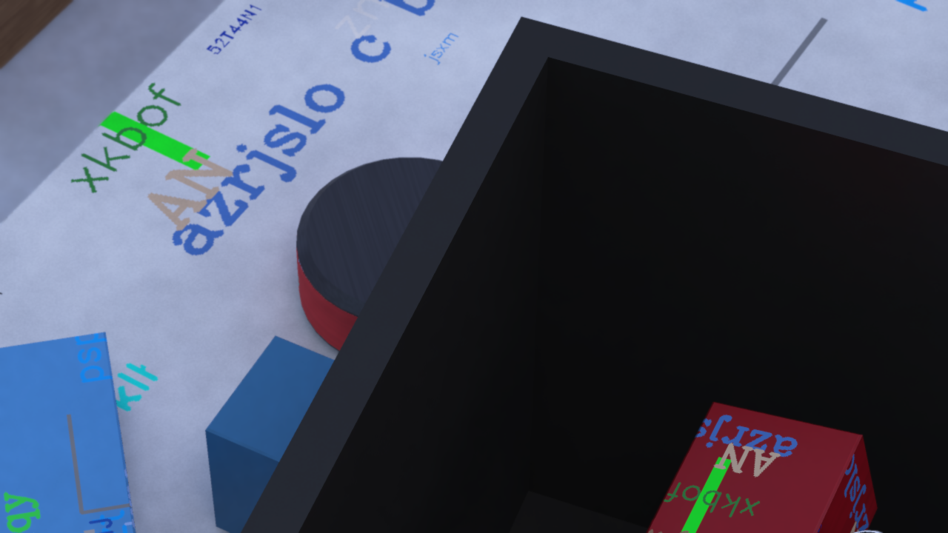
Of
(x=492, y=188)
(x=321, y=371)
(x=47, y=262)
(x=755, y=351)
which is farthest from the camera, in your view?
(x=47, y=262)

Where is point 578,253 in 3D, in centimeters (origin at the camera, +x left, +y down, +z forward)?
(-3.4, -0.4, 81.3)

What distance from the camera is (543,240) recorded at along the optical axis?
2.675ft

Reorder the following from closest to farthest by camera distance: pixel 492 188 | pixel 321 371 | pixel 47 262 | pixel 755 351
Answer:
pixel 492 188, pixel 755 351, pixel 321 371, pixel 47 262

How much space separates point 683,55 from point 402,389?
0.41m

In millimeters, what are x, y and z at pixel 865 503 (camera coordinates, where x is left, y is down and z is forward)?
(-116, 70, 750)

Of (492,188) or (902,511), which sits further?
(902,511)

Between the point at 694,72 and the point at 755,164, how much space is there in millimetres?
33

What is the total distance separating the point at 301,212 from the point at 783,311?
0.27 metres

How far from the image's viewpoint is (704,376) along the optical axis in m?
0.83

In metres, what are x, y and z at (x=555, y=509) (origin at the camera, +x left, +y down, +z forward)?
(-0.029, 0.087, 0.912)

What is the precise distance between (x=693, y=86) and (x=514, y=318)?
0.11m

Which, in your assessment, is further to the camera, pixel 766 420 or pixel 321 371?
pixel 321 371

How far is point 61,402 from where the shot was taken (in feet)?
2.94

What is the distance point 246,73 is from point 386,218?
134mm

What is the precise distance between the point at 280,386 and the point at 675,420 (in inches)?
5.38

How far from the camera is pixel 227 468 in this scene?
2.875 ft

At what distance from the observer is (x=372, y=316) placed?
0.69m

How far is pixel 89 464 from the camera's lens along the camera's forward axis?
0.88 meters

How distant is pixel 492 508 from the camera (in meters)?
0.86

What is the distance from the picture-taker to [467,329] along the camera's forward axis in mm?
755

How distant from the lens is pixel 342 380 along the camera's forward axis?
0.67m

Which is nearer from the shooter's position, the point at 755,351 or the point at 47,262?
the point at 755,351
